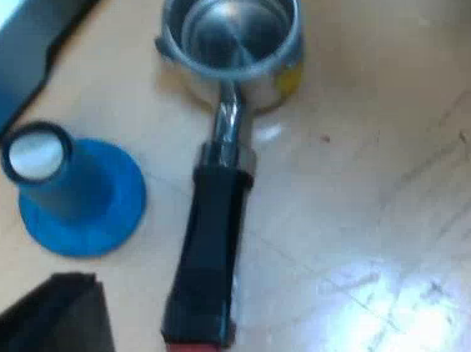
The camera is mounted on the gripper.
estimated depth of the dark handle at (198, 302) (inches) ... 11.6
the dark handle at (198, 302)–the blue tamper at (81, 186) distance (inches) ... 2.5
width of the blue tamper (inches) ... 1.9
